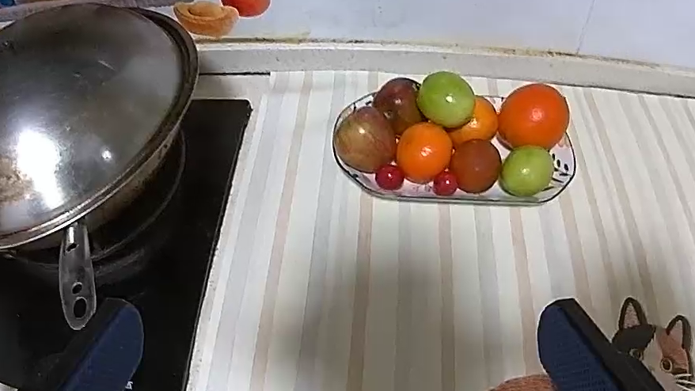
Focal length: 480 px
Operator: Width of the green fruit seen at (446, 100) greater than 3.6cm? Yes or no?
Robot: Yes
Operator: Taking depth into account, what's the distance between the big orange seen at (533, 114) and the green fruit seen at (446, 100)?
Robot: Roughly 10.6cm in a straight line.
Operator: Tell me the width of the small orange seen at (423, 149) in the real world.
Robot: My estimate is 5.9cm.
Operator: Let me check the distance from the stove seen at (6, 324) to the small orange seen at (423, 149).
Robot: approx 47.9cm
